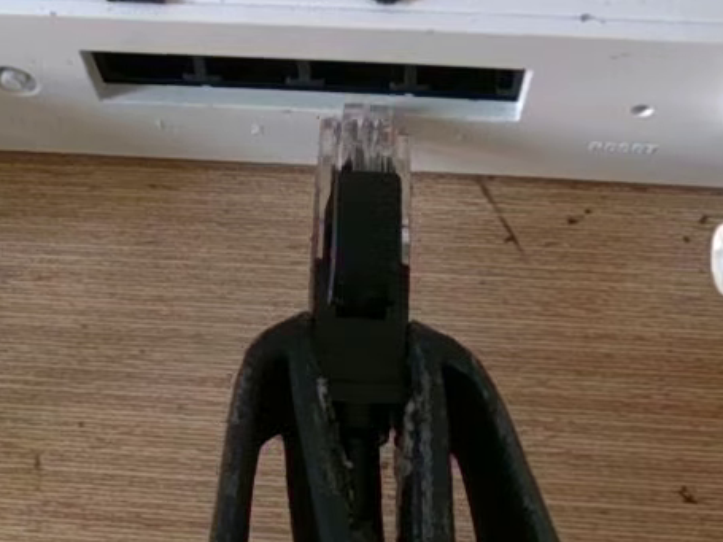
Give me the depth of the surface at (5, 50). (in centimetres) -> 13.2 centimetres
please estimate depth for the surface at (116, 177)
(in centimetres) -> 16.2 centimetres
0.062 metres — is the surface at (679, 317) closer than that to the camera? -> No
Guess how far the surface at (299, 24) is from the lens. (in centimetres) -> 12.2 centimetres
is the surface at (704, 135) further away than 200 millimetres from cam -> No
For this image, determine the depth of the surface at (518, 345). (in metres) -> 0.150 metres
